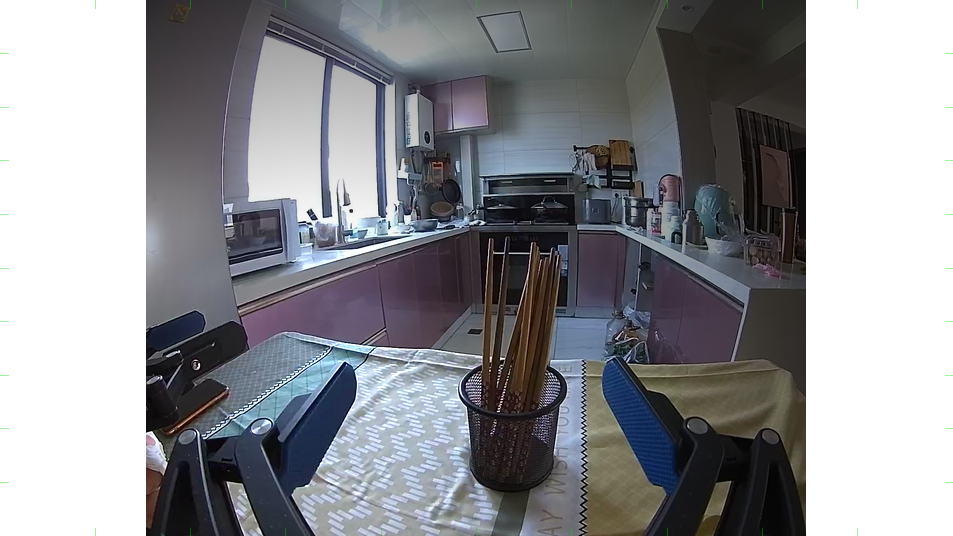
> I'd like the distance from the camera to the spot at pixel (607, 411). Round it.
Approx. 12 inches
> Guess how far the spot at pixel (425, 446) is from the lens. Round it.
Approx. 11 inches
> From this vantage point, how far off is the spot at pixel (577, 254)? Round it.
Approx. 94 inches
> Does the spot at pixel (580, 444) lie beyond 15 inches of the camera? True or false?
False
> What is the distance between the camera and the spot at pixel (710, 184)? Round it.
Approx. 55 inches
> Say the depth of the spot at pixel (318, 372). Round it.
Approx. 16 inches
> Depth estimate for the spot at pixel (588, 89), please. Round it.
Approx. 100 inches
